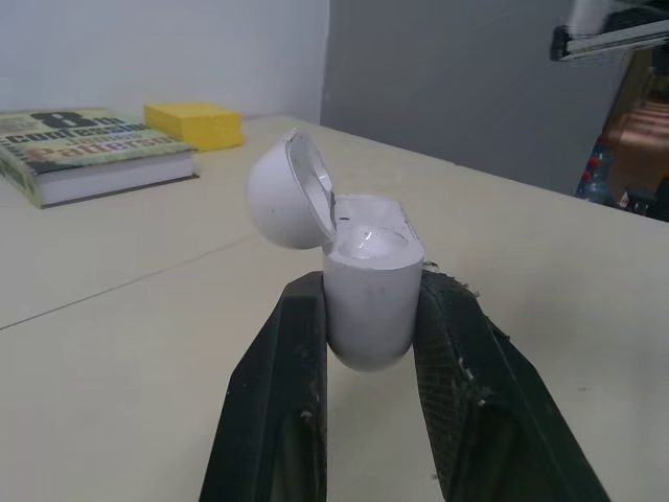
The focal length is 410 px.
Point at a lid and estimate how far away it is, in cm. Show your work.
Pixel: (289, 185)
Opposite edges: (285, 134), (293, 248)
Apparent size = √((293 − 285)² + (248 − 134)²) = 114 px
True size ≈ 2.2 cm
Distance from the camera = focal length × true size / apparent size = 410 × 2.2 / 114 = 7.9 cm
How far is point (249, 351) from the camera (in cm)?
6.9
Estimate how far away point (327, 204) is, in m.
0.084
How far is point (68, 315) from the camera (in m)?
0.250
